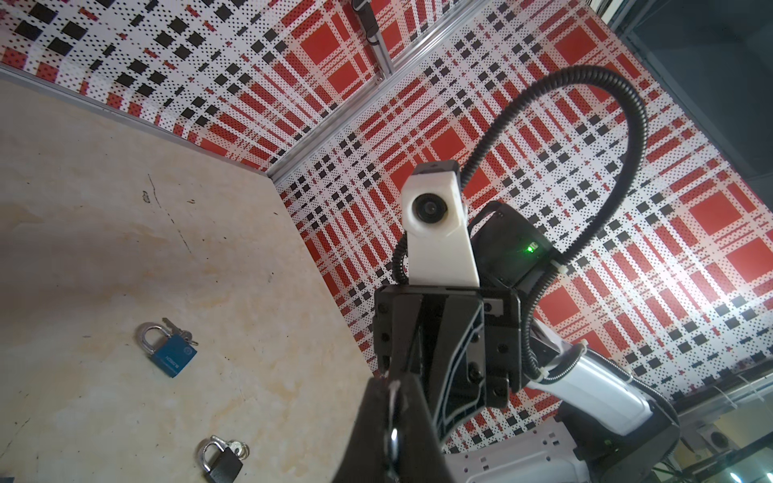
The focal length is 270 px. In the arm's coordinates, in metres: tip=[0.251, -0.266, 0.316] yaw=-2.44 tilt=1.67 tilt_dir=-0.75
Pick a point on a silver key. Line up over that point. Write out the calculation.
Silver key: at (393, 438)
Going straight down, the gripper lands: below the picture
Offset right in the picture ≈ -0.009 m
Offset up in the picture ≈ -0.024 m (measured parallel to the ground, though from here the point appears above the landing spot)
Picture right, in the arm's axes = (cos(yaw), sin(yaw)) = (cos(-2.44), sin(-2.44)) = (-0.764, -0.645)
Picture up, in the arm's axes = (-sin(yaw), cos(yaw)) = (0.645, -0.764)
Move = offset right × picture right + offset up × picture up = -0.009 × (-0.764, -0.645) + (-0.024) × (0.645, -0.764) = (-0.009, 0.024) m
Target = tip + move = (0.251, -0.266) + (-0.009, 0.024) = (0.242, -0.242) m
Distance to move = √((-0.009)² + 0.024²) = 0.026 m
Already lined up (within 0.02 m)? 0.026 ≥ 0.02, so no
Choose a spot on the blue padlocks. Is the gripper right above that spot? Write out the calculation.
Blue padlocks: at (168, 353)
Going straight down, the gripper lands: below the picture
Offset right in the picture ≈ -0.048 m
Offset up in the picture ≈ 0.194 m
Picture right, in the arm's axes = (cos(yaw), sin(yaw)) = (cos(-2.44), sin(-2.44)) = (-0.764, -0.645)
Picture up, in the arm's axes = (-sin(yaw), cos(yaw)) = (0.645, -0.764)
Move = offset right × picture right + offset up × picture up = -0.048 × (-0.764, -0.645) + 0.194 × (0.645, -0.764) = (0.162, -0.117) m
Target = tip + move = (0.251, -0.266) + (0.162, -0.117) = (0.413, -0.383) m
Distance to move = √(0.162² + (-0.117)²) = 0.200 m
Lined up (within 0.02 m)? 0.200 ≥ 0.02, so no
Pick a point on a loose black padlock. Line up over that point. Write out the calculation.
Loose black padlock: at (220, 457)
Going straight down, the gripper lands: below the picture
Offset right in the picture ≈ 0.070 m
Offset up in the picture ≈ 0.153 m
Picture right, in the arm's axes = (cos(yaw), sin(yaw)) = (cos(-2.44), sin(-2.44)) = (-0.764, -0.645)
Picture up, in the arm's axes = (-sin(yaw), cos(yaw)) = (0.645, -0.764)
Move = offset right × picture right + offset up × picture up = 0.070 × (-0.764, -0.645) + 0.153 × (0.645, -0.764) = (0.045, -0.162) m
Target = tip + move = (0.251, -0.266) + (0.045, -0.162) = (0.296, -0.428) m
Distance to move = √(0.045² + (-0.162)²) = 0.168 m
Already lined up (within 0.02 m)? 0.168 ≥ 0.02, so no
